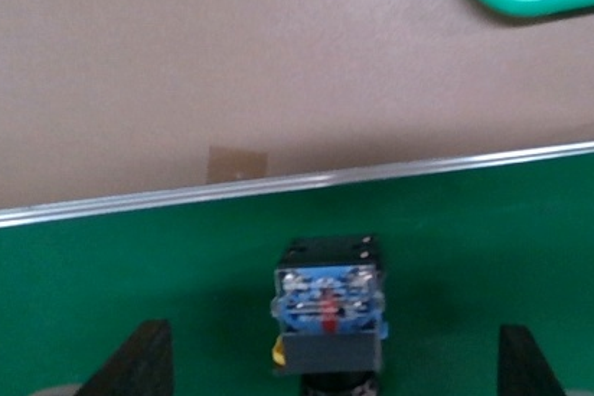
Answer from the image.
(1) If the end effector wanted to touch the green-capped button seen at [330, 343], how should it shift along each of its own axes in cm? Count right and down and forward as positive.
Solution: [-0.3, 0.4, 0.4]
